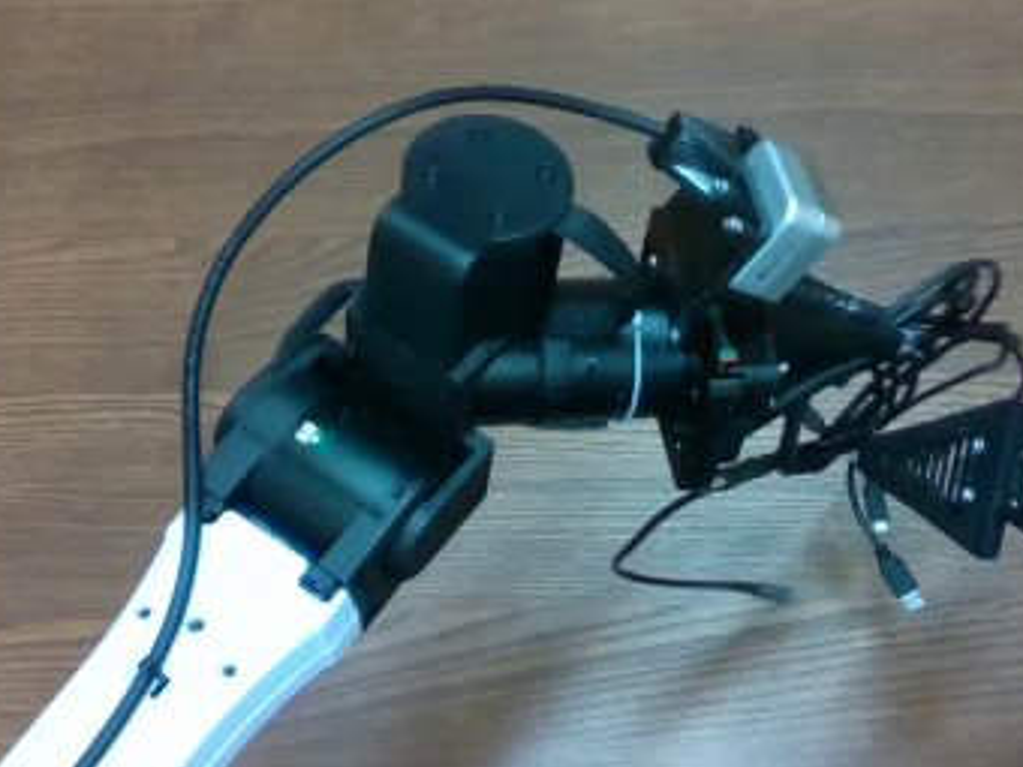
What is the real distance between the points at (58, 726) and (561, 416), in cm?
20.8
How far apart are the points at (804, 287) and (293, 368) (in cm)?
20.2
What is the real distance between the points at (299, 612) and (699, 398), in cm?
16.5
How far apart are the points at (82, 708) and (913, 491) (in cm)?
35.0
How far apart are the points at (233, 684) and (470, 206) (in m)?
0.169
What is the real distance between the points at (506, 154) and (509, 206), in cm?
2.3
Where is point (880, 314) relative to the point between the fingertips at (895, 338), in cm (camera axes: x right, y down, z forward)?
-0.8, -0.9, -0.8
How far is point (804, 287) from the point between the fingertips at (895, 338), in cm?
5.2
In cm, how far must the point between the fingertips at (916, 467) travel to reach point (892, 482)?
5.7
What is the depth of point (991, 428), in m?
0.566
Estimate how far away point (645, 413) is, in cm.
53.4
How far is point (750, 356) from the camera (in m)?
0.502
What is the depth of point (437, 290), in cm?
43.4
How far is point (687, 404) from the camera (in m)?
0.522
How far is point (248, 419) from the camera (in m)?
0.466
